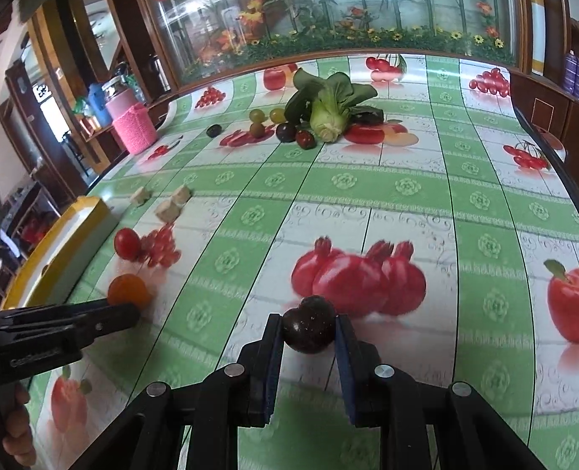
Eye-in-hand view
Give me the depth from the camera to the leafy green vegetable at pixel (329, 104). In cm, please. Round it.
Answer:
28 centimetres
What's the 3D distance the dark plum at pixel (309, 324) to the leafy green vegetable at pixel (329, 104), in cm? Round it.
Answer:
26 centimetres
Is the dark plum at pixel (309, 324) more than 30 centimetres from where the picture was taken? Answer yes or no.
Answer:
no
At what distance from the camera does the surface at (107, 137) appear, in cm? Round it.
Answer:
167 centimetres
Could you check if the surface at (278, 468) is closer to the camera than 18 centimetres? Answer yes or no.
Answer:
yes
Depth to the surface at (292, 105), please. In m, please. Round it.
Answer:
0.29 metres
